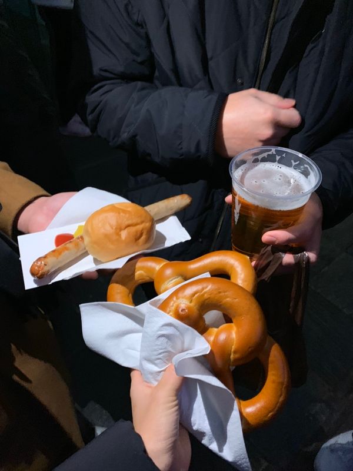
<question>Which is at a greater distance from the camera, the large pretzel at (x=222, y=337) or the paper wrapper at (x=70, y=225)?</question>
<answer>paper wrapper</answer>
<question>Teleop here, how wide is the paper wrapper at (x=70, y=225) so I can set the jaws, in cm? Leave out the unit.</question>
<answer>10.1</answer>
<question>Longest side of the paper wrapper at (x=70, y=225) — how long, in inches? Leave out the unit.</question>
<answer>8.2</answer>
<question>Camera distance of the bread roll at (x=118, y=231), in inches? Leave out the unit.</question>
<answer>19.4</answer>
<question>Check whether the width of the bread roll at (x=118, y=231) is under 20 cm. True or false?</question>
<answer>true</answer>
